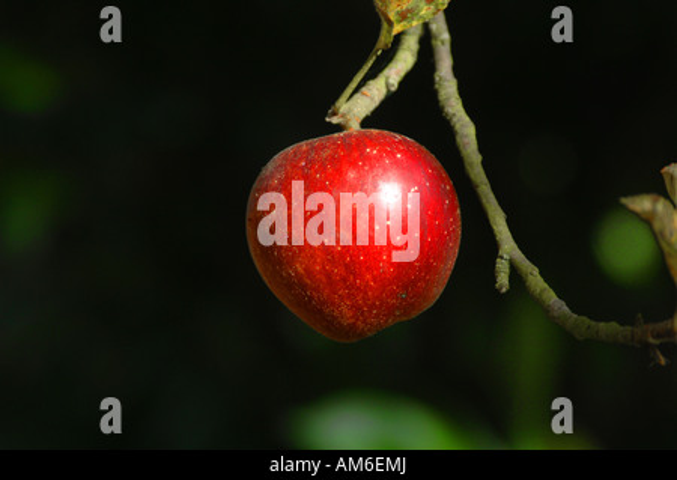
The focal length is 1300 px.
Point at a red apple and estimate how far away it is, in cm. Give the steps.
Location: (354, 230)
Endpoints: (247, 227), (459, 233)
Size in the image = √((459 - 247)² + (233 - 227)²) = 212 px
Physical size ≈ 7.0 cm
Depth = focal length × physical size / size in the image = 1300 × 7.0 / 212 = 42.9 cm
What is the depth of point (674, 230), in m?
0.324
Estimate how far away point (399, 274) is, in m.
0.433
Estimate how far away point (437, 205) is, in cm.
43.3
